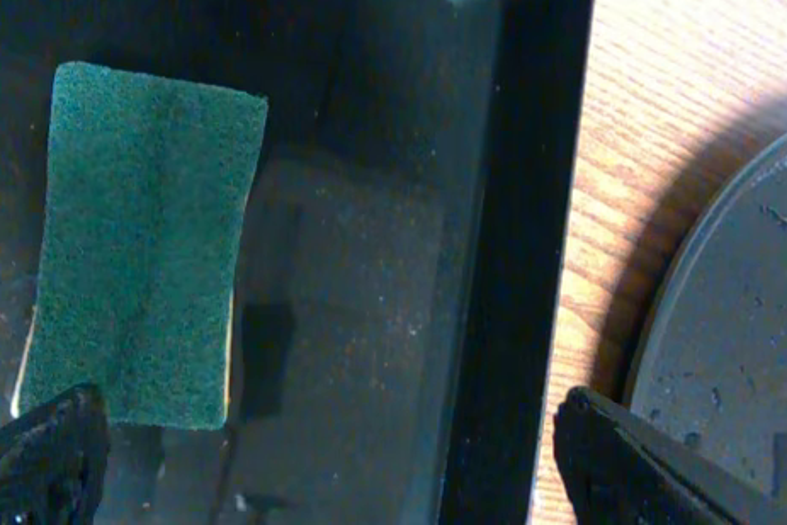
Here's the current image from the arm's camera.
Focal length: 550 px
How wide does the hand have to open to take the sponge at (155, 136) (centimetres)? 4.7 cm
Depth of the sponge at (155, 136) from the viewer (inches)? 5.7 in
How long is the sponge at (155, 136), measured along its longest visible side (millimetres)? 89 mm
